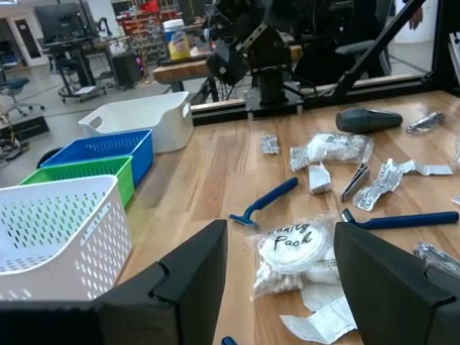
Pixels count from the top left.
1. To aim at the labelled pouch @ (289,251), where should the TCP go, across and up or down? Measure in cm. Positive means right and up.
[+1.9, -9.5]
2. Determine the axial distance between the fingertips and the labelled pouch @ (289,251). Measure in cm.
14.9
